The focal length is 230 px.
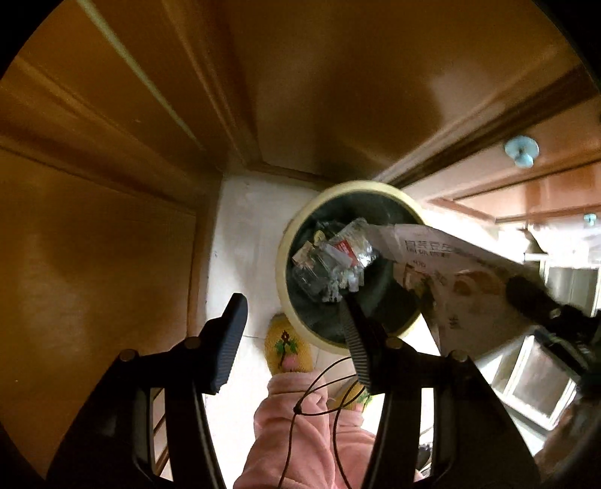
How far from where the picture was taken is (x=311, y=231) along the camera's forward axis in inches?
20.72

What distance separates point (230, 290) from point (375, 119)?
0.566 meters

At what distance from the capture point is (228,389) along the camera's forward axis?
23.70 inches

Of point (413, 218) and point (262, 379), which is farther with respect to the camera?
point (262, 379)

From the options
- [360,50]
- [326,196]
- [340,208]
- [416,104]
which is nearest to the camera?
[360,50]

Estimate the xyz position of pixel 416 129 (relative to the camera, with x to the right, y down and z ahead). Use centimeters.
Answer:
(13.5, -12.2, 21.3)

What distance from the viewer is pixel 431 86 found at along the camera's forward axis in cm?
13.5

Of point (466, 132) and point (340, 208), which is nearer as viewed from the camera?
point (466, 132)

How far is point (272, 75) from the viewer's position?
0.557 ft

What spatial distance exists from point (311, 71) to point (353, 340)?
19.7cm

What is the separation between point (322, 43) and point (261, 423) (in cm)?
61.3

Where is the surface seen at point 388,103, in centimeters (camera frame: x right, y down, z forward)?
(9.0, -13.0, 18.2)

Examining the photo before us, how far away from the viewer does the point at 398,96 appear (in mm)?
166

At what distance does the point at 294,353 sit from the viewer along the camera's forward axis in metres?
0.539

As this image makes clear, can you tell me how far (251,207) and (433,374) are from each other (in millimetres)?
603

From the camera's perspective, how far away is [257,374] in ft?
1.994

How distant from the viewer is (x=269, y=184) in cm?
62.0
